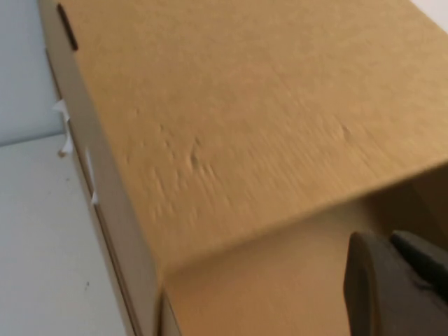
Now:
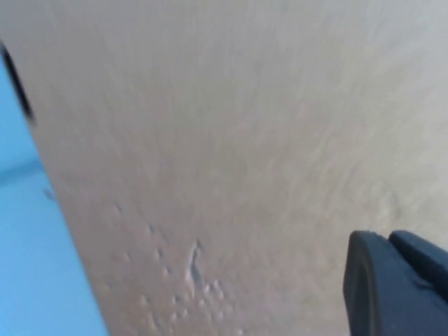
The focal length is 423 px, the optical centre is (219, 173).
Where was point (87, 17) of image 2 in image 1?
out of view
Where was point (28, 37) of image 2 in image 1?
out of view
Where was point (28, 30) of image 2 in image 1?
out of view
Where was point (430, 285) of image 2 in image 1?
on the gripper
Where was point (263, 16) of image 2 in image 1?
out of view
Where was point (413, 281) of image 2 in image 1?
on the gripper
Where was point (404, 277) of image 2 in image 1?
on the gripper
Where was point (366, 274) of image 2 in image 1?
on the gripper
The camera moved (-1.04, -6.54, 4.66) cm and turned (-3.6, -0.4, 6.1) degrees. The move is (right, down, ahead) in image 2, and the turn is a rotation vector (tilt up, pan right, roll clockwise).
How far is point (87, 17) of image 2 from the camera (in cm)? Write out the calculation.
Match in image 1: out of view, so can't triangulate
Estimated depth: about 24.7 cm
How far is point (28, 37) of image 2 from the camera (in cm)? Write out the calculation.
Match in image 1: out of view, so can't triangulate
Estimated depth: about 23.7 cm
